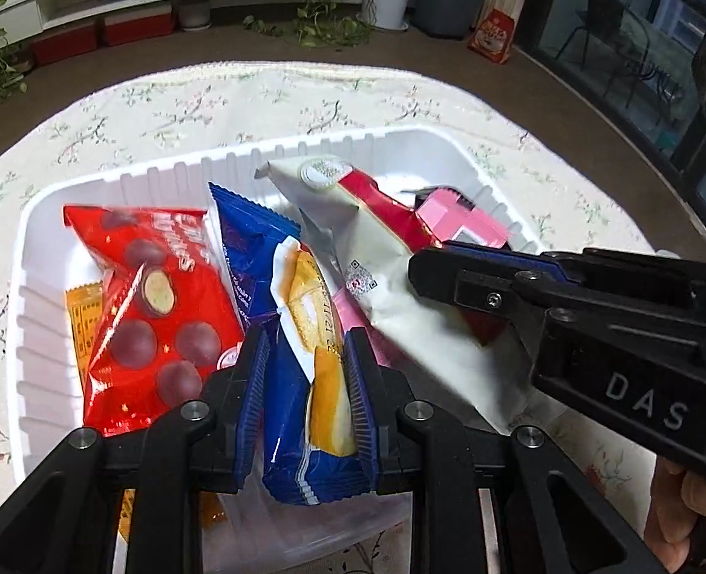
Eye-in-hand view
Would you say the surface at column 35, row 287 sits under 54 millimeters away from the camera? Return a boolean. false
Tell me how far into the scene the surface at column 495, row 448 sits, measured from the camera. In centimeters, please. 7.3 centimeters
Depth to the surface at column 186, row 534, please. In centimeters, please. 4.5 centimeters
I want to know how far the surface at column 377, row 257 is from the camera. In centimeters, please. 14.4 centimeters
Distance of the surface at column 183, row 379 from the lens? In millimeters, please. 116 millimeters
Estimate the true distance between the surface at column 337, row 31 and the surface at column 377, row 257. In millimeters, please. 1710 millimeters
